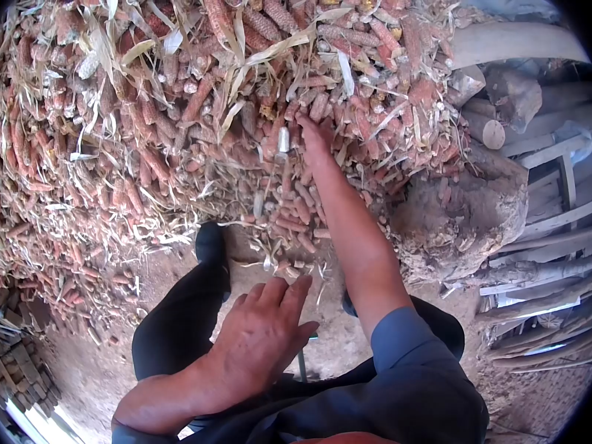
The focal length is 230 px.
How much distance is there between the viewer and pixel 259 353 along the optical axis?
19.2cm

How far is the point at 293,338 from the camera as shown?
0.21 m

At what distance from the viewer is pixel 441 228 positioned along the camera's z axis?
522mm

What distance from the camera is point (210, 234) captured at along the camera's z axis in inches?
26.91

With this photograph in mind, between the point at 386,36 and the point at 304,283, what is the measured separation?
17.18 inches

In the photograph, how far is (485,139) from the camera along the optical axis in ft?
1.74

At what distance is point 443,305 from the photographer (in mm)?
886

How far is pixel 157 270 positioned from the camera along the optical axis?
2.271ft

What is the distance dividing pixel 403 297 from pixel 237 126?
45.3cm

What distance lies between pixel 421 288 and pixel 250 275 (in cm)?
73.6

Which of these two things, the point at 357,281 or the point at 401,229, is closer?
the point at 357,281

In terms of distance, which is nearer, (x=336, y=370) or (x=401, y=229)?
(x=401, y=229)

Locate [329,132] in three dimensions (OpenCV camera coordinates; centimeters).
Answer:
(7.7, -20.1, 48.3)

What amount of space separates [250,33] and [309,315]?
0.84 m

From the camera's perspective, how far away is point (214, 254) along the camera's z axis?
678 millimetres

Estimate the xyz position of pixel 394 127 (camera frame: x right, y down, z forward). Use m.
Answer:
(0.243, -0.229, 0.485)

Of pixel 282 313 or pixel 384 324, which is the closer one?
pixel 282 313

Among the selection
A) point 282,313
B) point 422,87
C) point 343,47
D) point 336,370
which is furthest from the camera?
point 336,370

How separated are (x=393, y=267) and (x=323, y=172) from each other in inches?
8.81

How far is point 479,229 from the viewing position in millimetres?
500

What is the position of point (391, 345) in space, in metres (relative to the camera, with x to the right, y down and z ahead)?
(0.116, 0.146, 0.226)

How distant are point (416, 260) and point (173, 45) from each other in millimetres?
836

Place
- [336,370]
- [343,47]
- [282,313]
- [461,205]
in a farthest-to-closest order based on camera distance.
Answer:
[336,370] → [461,205] → [343,47] → [282,313]
